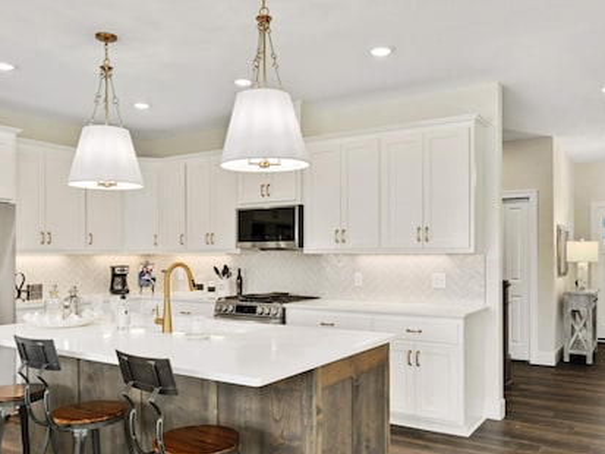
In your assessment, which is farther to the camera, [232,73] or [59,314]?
[232,73]

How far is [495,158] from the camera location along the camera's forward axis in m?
4.71

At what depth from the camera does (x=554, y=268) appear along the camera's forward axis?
265 inches

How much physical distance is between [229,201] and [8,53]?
2369 millimetres

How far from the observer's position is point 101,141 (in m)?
3.27

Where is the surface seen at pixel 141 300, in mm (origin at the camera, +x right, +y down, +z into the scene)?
(-1725, 797, 6097)

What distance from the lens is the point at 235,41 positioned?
3.84m

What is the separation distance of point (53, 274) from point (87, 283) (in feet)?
1.37

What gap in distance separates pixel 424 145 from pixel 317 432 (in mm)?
2838

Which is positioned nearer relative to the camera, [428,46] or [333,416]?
[333,416]

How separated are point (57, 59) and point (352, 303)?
3016 millimetres

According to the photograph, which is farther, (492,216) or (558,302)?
(558,302)

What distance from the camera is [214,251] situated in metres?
5.88

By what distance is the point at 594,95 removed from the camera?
5041mm

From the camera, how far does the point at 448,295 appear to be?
483cm

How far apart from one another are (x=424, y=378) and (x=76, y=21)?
11.1ft

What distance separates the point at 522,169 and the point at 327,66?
12.2 ft

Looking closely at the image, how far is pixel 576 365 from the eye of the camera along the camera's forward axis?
6689 mm

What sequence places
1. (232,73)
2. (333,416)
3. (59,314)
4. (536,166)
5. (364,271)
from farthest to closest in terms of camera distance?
(536,166) > (364,271) > (232,73) > (59,314) > (333,416)

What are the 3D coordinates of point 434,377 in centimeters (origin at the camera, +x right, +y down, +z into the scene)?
(99, 113, 419)

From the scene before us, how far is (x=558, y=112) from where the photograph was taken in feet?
18.3

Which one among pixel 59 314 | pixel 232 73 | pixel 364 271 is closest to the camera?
pixel 59 314

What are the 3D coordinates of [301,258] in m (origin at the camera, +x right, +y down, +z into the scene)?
(-0.01, 0.32, 5.68)
